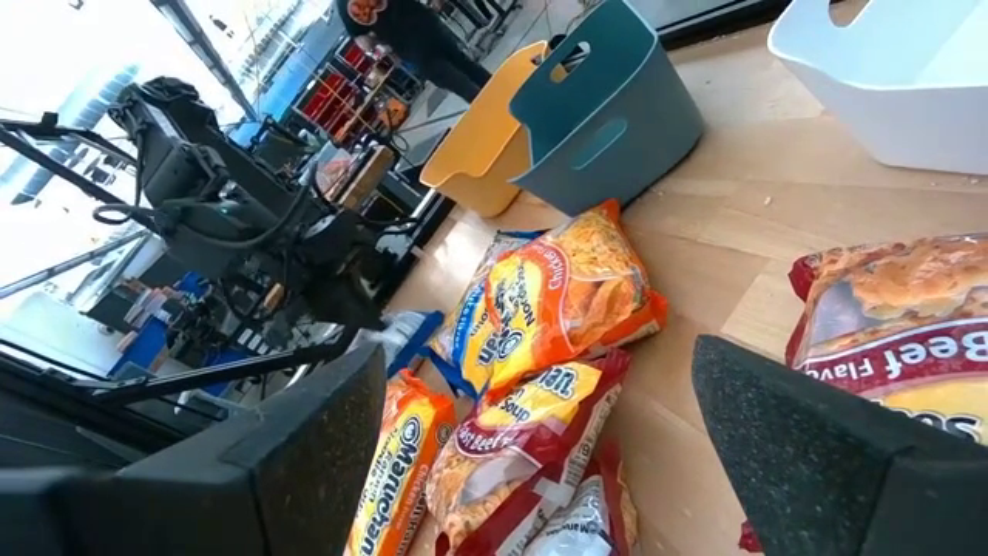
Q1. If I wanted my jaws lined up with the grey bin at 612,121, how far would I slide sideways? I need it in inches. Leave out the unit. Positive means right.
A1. 2.7

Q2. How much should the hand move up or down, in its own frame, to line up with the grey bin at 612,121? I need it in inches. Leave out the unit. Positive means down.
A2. -1.4

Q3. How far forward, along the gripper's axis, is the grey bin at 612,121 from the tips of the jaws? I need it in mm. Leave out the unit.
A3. 259

